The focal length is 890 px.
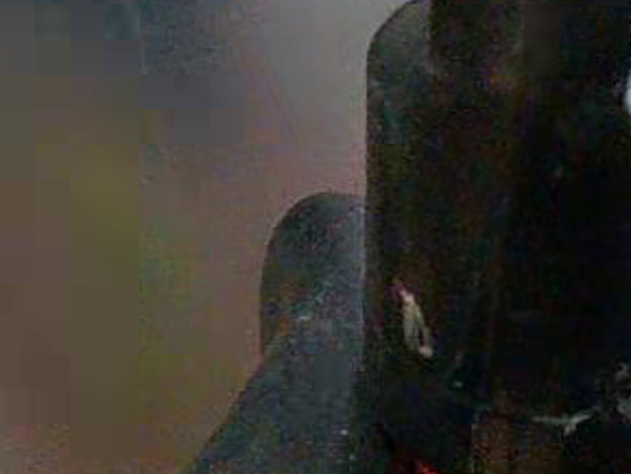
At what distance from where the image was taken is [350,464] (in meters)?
0.06

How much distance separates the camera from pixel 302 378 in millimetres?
69

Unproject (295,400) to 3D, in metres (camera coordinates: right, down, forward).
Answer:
(-0.001, 0.012, 0.067)

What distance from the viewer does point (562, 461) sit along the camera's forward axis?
0.06 metres

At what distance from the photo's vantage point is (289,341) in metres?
0.07

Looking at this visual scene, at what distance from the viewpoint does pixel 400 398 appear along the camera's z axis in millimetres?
65

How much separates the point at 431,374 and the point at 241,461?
15mm

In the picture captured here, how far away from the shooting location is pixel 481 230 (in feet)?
0.18

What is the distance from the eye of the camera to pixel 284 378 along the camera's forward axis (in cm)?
7.0

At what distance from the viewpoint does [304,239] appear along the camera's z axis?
0.10 meters

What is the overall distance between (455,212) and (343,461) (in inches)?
0.80

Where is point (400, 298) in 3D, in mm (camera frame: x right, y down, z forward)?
(6, 4, 61)

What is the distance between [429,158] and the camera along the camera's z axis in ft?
0.18

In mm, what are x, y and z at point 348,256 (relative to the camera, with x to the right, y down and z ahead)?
(3, 2, 86)
